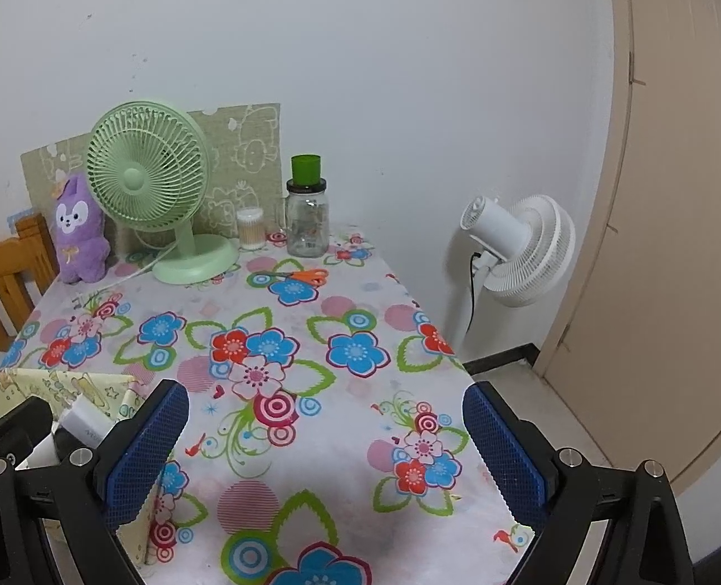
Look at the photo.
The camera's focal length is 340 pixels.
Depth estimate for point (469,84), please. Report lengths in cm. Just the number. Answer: 68.4
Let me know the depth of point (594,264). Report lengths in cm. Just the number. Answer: 103.5
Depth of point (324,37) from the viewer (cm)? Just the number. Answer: 54.2
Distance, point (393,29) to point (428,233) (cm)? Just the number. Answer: 52.0
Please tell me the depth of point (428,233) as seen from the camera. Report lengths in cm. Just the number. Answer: 88.5
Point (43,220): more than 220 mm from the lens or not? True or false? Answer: true
